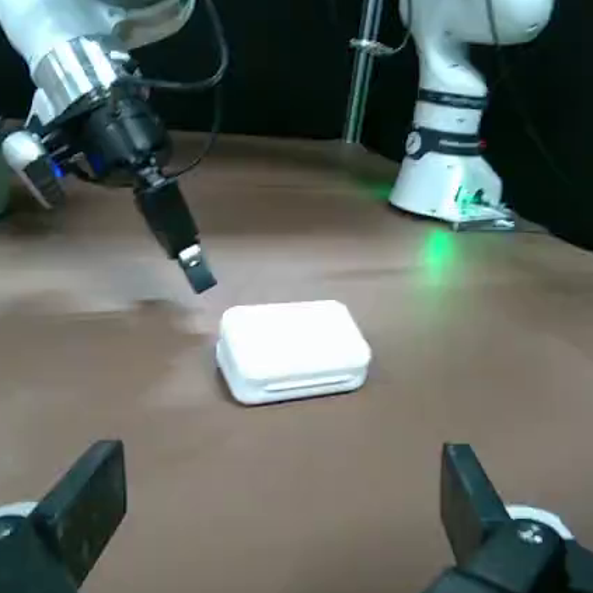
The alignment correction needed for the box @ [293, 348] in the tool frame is 1cm left and 4cm down.
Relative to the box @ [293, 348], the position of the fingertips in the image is lower.
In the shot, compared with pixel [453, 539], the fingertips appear higher.
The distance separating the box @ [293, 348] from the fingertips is 25cm.
